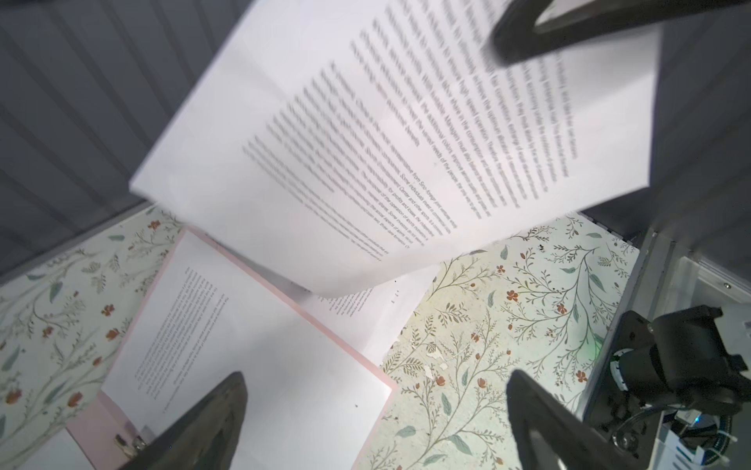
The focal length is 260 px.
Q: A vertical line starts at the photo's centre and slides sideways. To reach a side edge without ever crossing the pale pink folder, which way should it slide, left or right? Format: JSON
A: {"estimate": "right"}
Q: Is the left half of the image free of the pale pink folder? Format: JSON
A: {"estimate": "no"}
